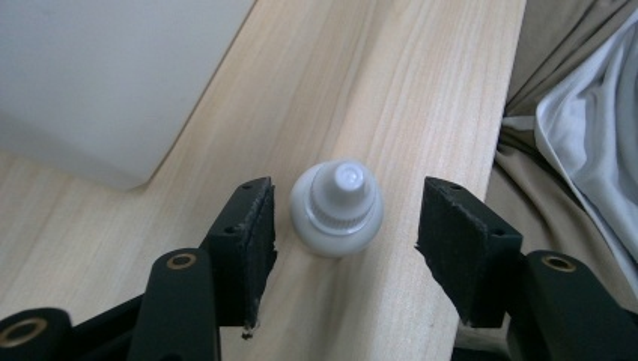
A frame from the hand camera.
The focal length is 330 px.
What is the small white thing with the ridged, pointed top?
A small plastic bottle
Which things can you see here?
A small white bottle, two black gripper fingers, a pale wooden table, part of a large whitish object, and some brown and light grey fabric.
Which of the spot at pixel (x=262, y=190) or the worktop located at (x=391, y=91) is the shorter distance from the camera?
the spot at pixel (x=262, y=190)
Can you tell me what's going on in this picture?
A black gripper is open around a small white capped bottle standing on a light wooden table, with fabric visible beyond the table's edge.
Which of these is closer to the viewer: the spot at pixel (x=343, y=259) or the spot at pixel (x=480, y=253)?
the spot at pixel (x=480, y=253)
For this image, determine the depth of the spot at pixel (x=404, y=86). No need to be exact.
175 mm
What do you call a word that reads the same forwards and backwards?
It is called a palindrome.
